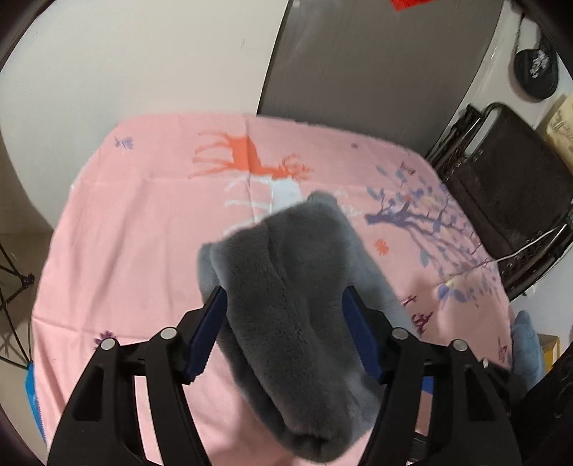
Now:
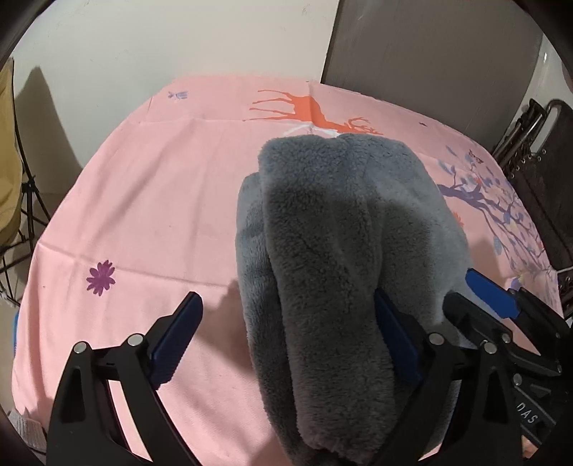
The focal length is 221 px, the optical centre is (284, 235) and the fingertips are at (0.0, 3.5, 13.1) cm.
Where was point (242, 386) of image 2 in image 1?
[234, 403]
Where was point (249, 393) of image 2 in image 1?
[239, 406]
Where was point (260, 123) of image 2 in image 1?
[204, 179]
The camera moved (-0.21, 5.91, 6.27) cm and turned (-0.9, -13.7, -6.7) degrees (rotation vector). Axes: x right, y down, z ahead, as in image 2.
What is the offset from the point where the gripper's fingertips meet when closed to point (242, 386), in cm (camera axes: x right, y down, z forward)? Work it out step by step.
In image 1: (234, 403)
Lens distortion: too large to triangulate
Estimated depth ≈ 11.9 cm
Right of the camera ≈ -2.7 cm
Down from the camera ≈ 10.0 cm
Offset = (right, down, depth) − fingertips = (-2.7, 10.0, 11.9) − (0.0, 3.5, 13.1) = (-2.7, 6.5, -1.2) cm
If I closed now, would that point be between the fingertips? no
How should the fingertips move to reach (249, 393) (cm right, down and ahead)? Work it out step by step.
In image 1: (239, 406)
Lens distortion: too large to triangulate
Estimated depth ≈ 11.7 cm
Right of the camera ≈ -2.3 cm
Down from the camera ≈ 10.3 cm
Offset = (right, down, depth) − fingertips = (-2.3, 10.3, 11.7) − (0.0, 3.5, 13.1) = (-2.3, 6.8, -1.4) cm
If I closed now, would that point be between the fingertips? no
